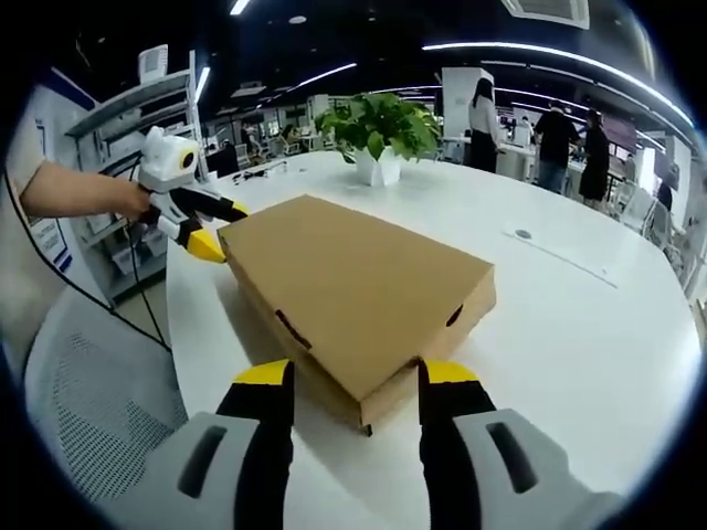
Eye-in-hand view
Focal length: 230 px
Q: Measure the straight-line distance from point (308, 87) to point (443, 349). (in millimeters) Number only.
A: 7238
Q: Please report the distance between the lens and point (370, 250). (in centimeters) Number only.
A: 18.7
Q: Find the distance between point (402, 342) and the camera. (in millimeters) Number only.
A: 112
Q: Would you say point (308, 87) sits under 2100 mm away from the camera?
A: No.
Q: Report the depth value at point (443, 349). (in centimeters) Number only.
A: 13.0
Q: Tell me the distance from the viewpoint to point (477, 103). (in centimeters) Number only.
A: 185.9
